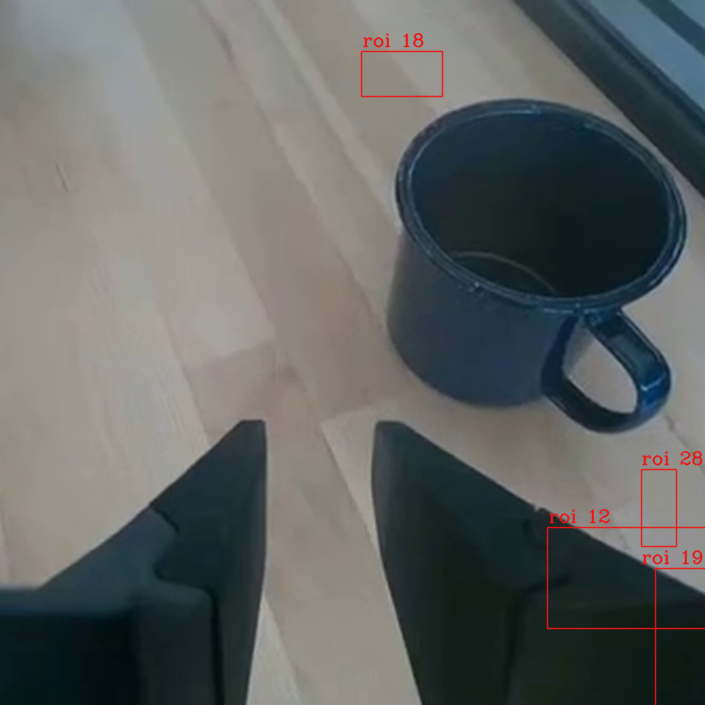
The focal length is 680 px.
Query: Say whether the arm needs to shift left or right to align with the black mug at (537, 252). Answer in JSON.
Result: {"answer": "right"}
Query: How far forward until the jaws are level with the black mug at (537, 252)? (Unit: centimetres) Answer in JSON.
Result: {"answer_cm": 21.7}
